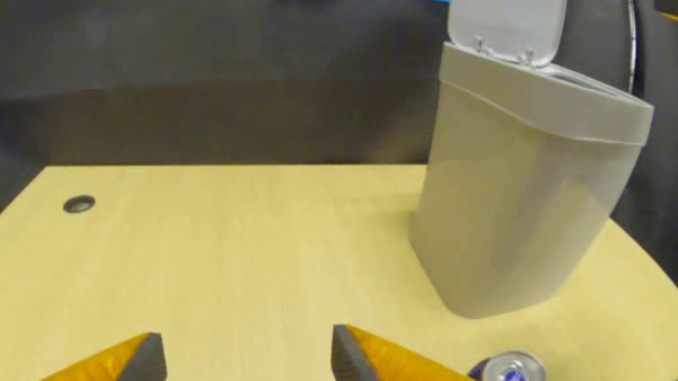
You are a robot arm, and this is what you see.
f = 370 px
**Question:** Does the camera see the spot at [194, 374] from a shorter distance than the spot at [263, 209]? True or false?
**Answer:** true

**Question:** Does the camera see the spot at [380, 260] from a shorter distance than the spot at [530, 130]? True or false?
**Answer:** false

**Question:** Does the camera see the spot at [395, 307] from a shorter distance than the spot at [410, 1]? True or false?
**Answer:** true

**Question:** How far is the spot at [449, 272] from where the picture was taken?
**Answer:** 38.4 centimetres

**Question:** So how far is the spot at [380, 260] from the spot at [410, 1]?
**Answer:** 48.0 centimetres

